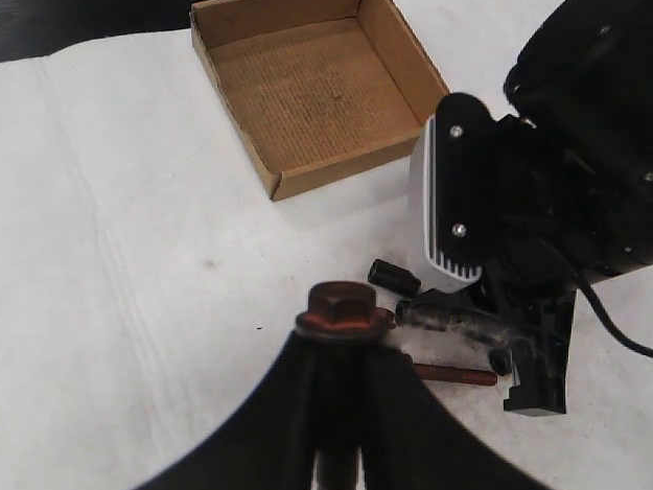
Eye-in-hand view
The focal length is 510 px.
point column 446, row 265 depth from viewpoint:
7.6 inches
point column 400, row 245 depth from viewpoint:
15.1 inches
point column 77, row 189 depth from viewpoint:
13.4 inches
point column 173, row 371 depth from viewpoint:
12.4 inches
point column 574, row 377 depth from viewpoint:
14.8 inches
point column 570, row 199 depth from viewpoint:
8.6 inches
